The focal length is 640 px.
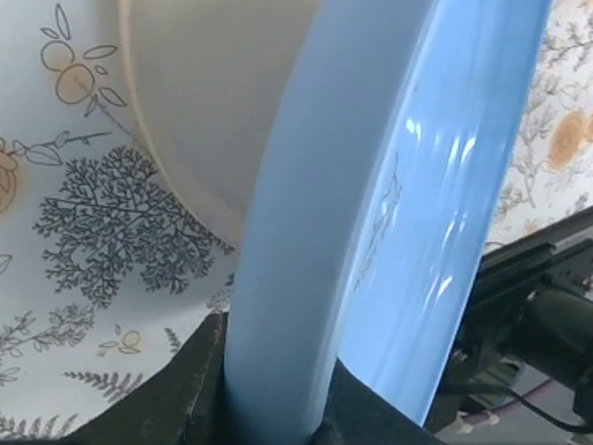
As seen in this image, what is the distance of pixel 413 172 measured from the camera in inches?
8.57

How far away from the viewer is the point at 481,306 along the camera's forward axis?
426 mm

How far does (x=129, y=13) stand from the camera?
0.195 metres

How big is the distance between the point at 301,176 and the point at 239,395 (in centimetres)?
3.4

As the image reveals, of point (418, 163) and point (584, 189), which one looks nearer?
point (418, 163)

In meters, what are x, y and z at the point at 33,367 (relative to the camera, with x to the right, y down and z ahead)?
(-0.094, 0.052, 0.220)

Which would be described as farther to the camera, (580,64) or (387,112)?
(580,64)

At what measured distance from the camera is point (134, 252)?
23.1 centimetres

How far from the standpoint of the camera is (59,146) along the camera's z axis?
197 mm

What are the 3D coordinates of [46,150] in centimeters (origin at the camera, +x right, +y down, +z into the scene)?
(-7.7, -2.2, 19.5)

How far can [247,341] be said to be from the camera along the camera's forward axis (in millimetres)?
91

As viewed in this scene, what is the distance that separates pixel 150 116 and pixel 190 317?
89 mm

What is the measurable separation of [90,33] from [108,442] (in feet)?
0.485

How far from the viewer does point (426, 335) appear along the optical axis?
0.238 meters

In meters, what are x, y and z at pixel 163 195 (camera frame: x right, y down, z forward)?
(-0.048, -0.010, 0.231)

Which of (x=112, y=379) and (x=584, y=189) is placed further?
(x=584, y=189)

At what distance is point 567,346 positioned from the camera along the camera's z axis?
42.5 centimetres

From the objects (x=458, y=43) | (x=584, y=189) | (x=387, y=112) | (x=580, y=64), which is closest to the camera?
(x=387, y=112)

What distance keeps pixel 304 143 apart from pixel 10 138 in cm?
13.2

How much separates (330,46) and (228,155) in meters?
0.159

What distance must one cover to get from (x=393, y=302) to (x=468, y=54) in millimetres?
86

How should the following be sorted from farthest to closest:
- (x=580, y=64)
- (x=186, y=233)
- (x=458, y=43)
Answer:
(x=580, y=64) > (x=186, y=233) > (x=458, y=43)

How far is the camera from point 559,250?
1.579 feet
